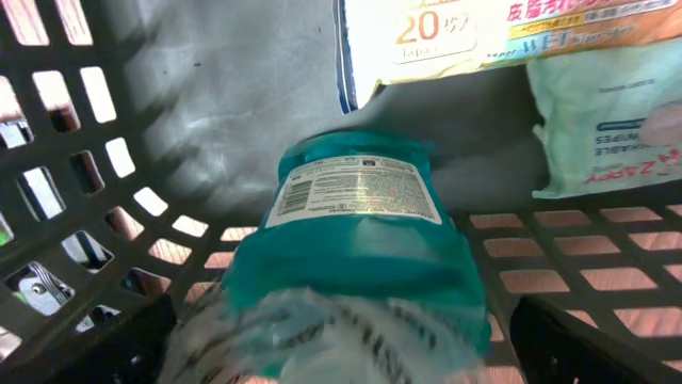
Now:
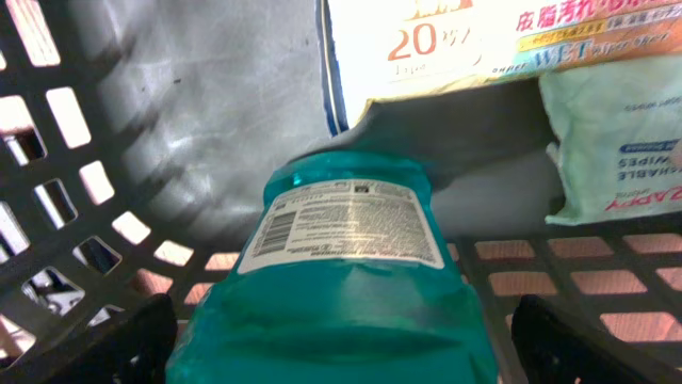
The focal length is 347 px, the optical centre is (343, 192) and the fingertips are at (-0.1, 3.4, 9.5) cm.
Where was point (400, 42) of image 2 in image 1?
[407, 27]
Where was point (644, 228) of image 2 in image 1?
[619, 202]
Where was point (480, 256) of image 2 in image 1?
[474, 226]
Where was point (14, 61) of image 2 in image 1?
[55, 38]
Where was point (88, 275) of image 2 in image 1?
[116, 240]
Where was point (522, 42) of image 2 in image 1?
[512, 30]
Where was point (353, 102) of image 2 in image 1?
[364, 82]
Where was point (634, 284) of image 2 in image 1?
[609, 246]
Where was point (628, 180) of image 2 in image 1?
[603, 156]
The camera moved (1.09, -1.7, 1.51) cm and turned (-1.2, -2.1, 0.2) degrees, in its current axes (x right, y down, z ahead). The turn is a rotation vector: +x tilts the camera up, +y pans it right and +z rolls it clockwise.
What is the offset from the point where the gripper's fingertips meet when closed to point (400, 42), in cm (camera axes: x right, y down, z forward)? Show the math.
Same point in image 1: (407, 27)
Lens distortion: small
With the camera's turn undone = (407, 27) rotated by (1.2, 2.1, -0.2) degrees = (420, 16)
Parallax in y = 16 − 42 = -26 px
Pixels from centre = 16 − 192 = -176 px
Depth = (focal length × move down − pixels from centre × move ahead) ÷ parallax = (347 × (-1.7) − (-176) × 1.51) ÷ (-26) = (-589.9 − (-265.76)) ÷ (-26) = -324.14 ÷ (-26) = 12.5 cm
Right of the camera = (x − centre x) × depth ÷ focal length = (400 − 343) × 12.5 ÷ 347 = 2.1 cm
Down from the camera = (y − centre y) × depth ÷ focal length = (42 − 192) × 12.5 ÷ 347 = -5.4 cm
From the fingertips = (right, down, depth) − fingertips = (2.1, -5.4, 12.5) − (-0.1, 3.4, 9.5) = (2.2, -8.8, 3.0) cm
Between the fingers? no
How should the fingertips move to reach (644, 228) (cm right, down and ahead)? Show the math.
Same point in image 1: (619, 202)
Lens distortion: small
With the camera's turn undone = (619, 202) rotated by (1.2, 2.1, -0.2) degrees = (640, 194)
Parallax in y = 194 − 228 = -34 px
Pixels from centre = 194 − 192 = 2 px
Depth = (focal length × move down − pixels from centre × move ahead) ÷ parallax = (347 × (-1.7) − 2 × 1.51) ÷ (-34) = (-589.9 − 3.02) ÷ (-34) = -592.92 ÷ (-34) = 17.4 cm
Right of the camera ≈ 15.3 cm
Down from the camera ≈ 1.8 cm
From the fingertips = (right, down, depth) − fingertips = (15.3, 1.8, 17.4) − (-0.1, 3.4, 9.5) = (15.4, -1.6, 7.9) cm
Between the fingers? no
